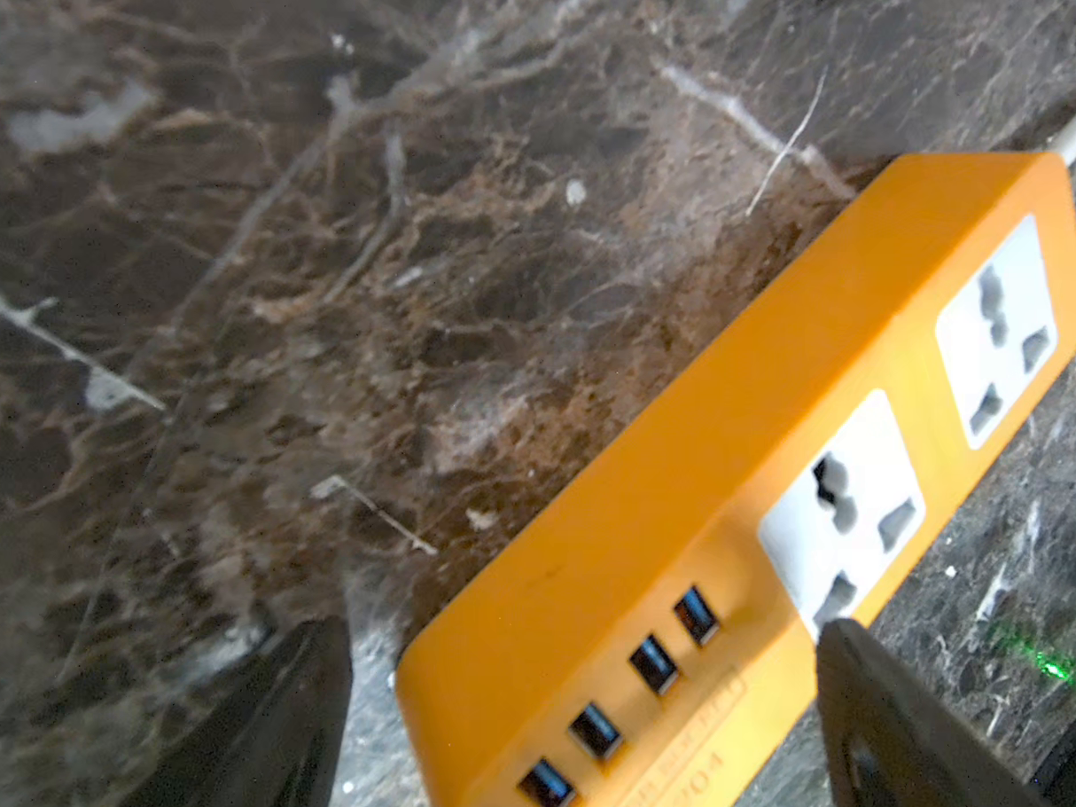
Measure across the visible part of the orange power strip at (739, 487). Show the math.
Actual size: about 5.7 cm
Edge pixels: (654, 402), (871, 619)
Size in pixels = sqrt((871 - 654)^2 + (619 - 402)^2) = 307 px
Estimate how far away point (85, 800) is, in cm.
8.5
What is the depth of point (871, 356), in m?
0.10
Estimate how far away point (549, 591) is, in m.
0.10
